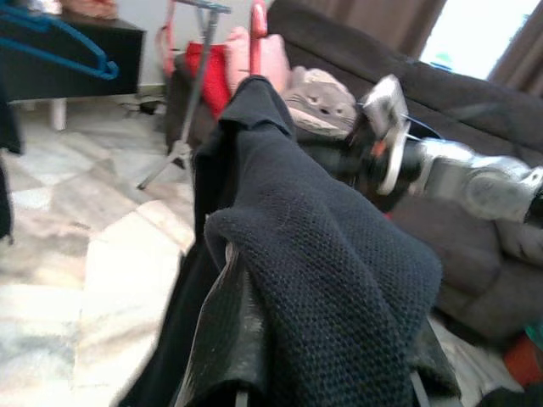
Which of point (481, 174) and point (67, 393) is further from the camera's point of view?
point (67, 393)

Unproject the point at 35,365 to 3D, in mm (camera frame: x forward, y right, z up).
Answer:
(851, -593, -399)

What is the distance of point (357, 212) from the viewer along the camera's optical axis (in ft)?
0.245

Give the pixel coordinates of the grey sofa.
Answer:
(474, 128)

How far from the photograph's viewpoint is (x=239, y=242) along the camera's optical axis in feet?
0.224

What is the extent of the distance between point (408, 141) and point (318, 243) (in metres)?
0.358

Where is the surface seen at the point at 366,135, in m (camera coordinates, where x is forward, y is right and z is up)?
(0.385, 0.102, 0.078)

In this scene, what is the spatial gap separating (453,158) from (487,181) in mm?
43

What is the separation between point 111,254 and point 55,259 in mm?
166

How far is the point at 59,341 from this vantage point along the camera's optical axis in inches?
35.87

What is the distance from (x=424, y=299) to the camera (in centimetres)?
6.0

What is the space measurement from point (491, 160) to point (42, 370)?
41.01 inches

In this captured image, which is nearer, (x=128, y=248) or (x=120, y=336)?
(x=120, y=336)

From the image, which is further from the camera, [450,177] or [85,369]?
[85,369]

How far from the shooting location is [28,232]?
116.2cm

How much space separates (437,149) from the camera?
0.382 m

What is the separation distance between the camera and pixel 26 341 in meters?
0.888

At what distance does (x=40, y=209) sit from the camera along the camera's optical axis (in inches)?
49.86
